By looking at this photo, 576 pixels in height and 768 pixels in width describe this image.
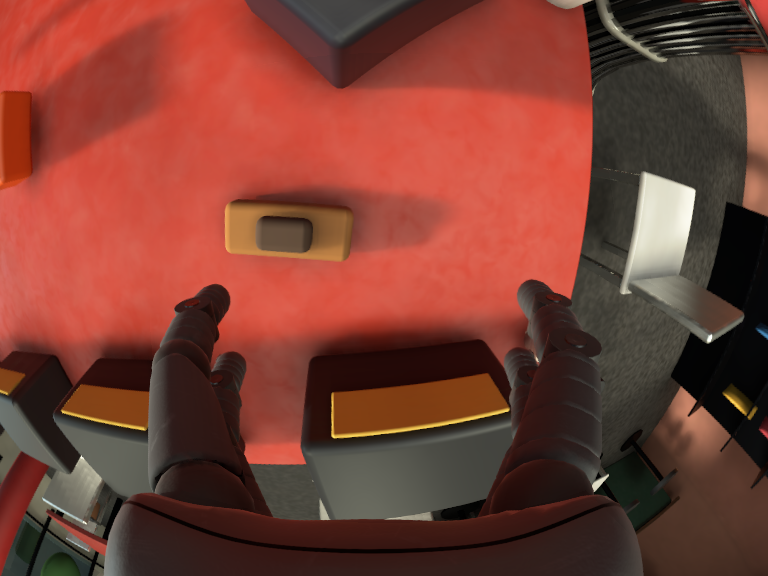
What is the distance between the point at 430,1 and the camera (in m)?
0.13

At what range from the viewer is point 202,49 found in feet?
0.62

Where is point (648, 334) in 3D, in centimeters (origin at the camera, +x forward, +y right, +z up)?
(157.2, 194.1, -34.1)

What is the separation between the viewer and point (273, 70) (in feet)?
0.70

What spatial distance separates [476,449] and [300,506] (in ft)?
7.42

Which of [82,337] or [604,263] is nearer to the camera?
[82,337]

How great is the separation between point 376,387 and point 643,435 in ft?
14.29

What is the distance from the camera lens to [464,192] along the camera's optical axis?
0.29 meters

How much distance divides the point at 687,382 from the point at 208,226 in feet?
11.79

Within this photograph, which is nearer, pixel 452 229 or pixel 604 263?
pixel 452 229

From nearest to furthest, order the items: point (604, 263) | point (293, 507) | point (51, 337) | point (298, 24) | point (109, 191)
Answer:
point (298, 24) < point (109, 191) < point (51, 337) < point (604, 263) < point (293, 507)

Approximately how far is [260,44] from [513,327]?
43.5cm

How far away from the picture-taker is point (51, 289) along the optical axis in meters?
0.25

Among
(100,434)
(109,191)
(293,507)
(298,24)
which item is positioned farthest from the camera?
(293,507)

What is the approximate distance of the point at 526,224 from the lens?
0.31m

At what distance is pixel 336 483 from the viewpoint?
240 millimetres

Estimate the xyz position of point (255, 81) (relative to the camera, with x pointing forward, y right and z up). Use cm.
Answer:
(21.5, -12.0, 19.3)

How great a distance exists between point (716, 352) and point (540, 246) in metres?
3.05

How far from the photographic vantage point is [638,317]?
146.9 centimetres

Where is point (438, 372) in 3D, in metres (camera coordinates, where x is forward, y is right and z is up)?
(0.301, 0.057, -0.088)

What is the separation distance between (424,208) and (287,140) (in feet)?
0.49

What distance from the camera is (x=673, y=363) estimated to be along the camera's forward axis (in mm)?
1880
